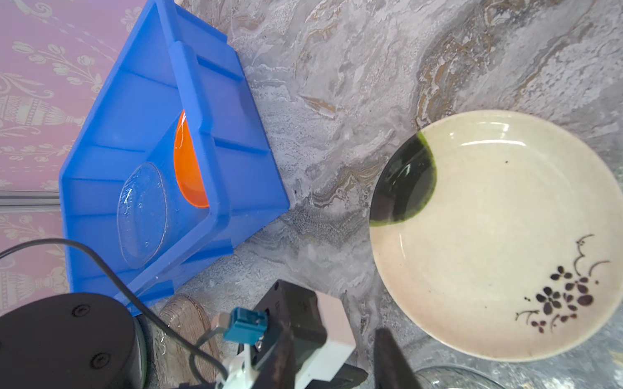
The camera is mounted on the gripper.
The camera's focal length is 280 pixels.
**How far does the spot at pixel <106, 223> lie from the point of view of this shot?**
49.0 cm.

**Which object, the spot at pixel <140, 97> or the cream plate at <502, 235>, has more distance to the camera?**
The spot at pixel <140, 97>.

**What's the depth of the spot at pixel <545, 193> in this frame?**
16.5 cm.

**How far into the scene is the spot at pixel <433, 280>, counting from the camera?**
20.8 cm.

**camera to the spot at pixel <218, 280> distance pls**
38.1 cm.

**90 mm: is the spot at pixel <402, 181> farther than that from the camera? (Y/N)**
Y.

